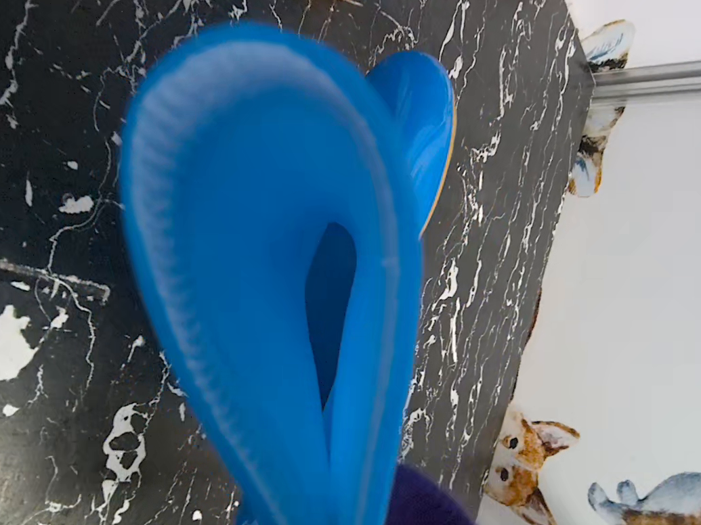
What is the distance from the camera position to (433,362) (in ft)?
1.573

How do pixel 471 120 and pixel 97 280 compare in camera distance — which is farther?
pixel 471 120

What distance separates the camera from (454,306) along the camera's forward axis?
19.47 inches

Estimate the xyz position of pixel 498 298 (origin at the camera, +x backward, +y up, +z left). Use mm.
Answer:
(-578, -45, -184)

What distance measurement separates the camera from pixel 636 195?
0.687 m

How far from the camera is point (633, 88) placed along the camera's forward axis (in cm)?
71.4

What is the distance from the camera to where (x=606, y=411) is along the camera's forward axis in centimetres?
62.9

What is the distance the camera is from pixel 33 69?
0.197 m

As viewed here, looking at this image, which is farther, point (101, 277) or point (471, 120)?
point (471, 120)

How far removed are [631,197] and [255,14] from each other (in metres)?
0.626

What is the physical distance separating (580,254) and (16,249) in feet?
2.333

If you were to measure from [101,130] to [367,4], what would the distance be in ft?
0.677

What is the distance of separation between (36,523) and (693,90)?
858 mm

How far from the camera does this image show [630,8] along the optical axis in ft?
2.021

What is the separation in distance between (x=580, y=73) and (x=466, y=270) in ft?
1.139

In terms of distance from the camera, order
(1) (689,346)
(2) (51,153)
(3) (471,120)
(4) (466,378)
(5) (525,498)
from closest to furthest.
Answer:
(2) (51,153), (3) (471,120), (4) (466,378), (1) (689,346), (5) (525,498)

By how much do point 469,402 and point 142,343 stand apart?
43.1 centimetres

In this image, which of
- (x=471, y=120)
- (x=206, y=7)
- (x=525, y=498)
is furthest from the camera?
(x=525, y=498)

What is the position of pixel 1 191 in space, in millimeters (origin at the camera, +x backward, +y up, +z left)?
(-192, 28, 150)

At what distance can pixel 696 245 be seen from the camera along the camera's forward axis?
0.628 meters

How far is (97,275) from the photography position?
0.224 metres

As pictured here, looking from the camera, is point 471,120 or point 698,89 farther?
point 698,89

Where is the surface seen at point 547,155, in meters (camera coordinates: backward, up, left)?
(-0.620, 0.127, -0.256)
